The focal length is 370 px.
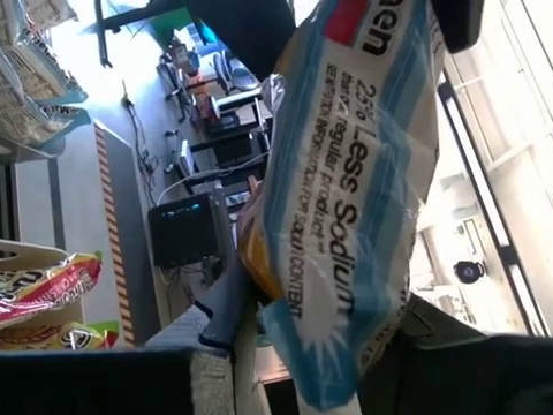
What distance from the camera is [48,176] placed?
1757 mm

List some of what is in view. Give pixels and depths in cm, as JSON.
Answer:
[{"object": "packet", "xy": [316, 345], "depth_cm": 6.4}]

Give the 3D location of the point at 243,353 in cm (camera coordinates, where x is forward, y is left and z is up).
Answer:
(7.1, 0.6, -2.8)

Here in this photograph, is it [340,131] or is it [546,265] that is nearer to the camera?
[340,131]

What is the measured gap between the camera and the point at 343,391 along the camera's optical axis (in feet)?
0.206

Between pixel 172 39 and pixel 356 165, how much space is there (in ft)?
16.081

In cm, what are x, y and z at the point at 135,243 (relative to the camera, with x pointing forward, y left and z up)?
(249.6, 95.7, -24.5)

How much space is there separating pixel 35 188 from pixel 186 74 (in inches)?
131.62

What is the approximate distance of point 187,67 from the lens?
180.15 inches

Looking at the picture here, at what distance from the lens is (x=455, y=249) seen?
4.000 metres

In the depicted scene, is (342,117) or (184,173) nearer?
(342,117)

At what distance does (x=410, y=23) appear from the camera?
0.232ft

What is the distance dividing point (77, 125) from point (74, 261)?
11.4 centimetres

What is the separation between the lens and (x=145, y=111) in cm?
337.3

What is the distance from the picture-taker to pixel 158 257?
2.782 metres

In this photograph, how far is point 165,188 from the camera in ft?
10.885

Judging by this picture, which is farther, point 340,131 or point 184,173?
point 184,173

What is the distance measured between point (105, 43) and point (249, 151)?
5.458 feet
